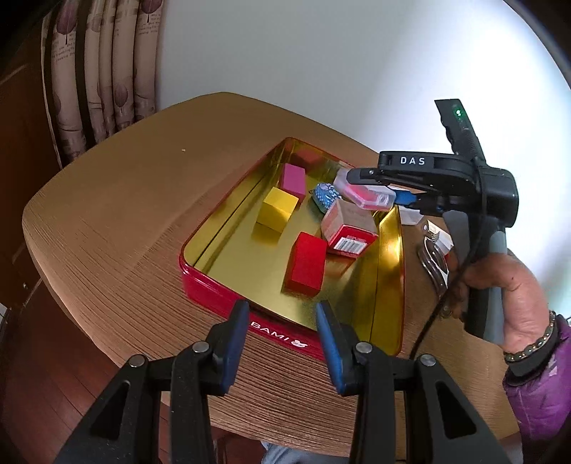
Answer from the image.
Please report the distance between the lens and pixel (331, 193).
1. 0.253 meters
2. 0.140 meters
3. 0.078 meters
1
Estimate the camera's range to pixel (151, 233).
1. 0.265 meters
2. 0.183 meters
2
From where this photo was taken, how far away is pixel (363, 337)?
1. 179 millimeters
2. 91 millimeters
1
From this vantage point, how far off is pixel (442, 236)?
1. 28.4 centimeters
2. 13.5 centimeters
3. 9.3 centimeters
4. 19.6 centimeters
1
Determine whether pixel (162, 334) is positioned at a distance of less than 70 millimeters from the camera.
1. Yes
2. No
2
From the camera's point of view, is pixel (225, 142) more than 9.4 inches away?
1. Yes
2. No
1
